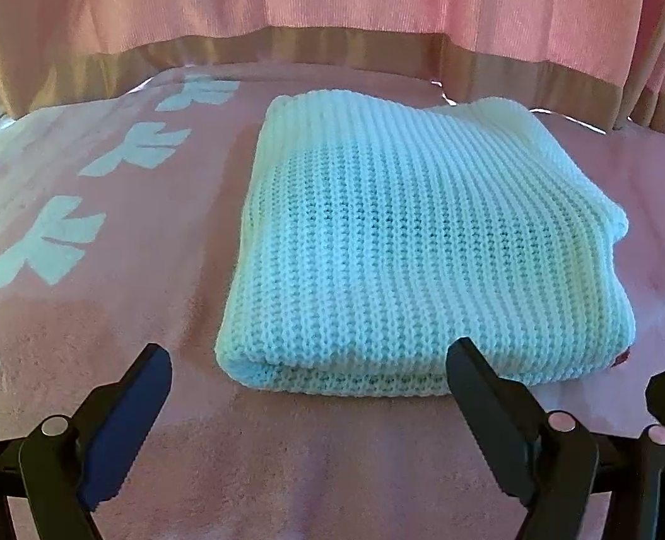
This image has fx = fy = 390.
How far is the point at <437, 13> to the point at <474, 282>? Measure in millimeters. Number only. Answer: 407
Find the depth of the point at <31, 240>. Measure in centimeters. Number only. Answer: 24.4
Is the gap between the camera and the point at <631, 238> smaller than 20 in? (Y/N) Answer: Y
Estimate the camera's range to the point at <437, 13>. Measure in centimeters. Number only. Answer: 40.6
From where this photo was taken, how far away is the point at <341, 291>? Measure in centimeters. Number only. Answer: 16.7
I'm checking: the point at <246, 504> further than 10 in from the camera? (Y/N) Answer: N
